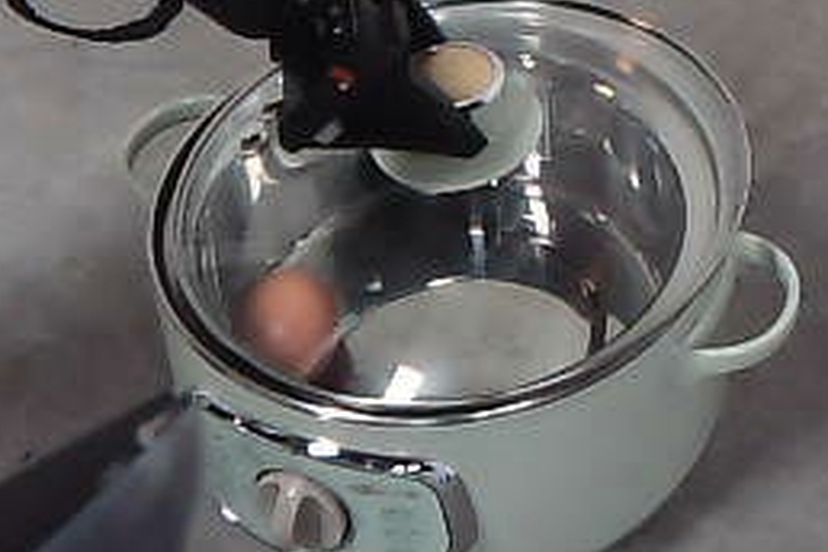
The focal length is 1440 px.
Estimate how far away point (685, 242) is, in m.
0.579
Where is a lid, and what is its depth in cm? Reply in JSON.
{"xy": [367, 290], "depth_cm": 68.4}
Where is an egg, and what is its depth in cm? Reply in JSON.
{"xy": [287, 316], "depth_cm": 61.5}
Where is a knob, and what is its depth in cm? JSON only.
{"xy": [303, 515], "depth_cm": 53.2}
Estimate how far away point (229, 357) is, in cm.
53.8
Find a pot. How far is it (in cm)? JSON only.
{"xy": [515, 434], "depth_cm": 52.2}
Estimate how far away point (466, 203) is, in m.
0.681
